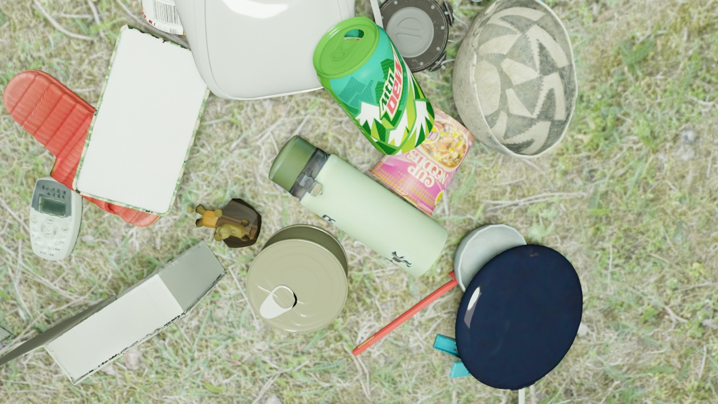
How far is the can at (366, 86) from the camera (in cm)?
55.4
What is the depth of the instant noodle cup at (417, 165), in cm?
62.7
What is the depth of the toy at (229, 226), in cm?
66.8
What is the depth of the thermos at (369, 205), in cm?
64.5
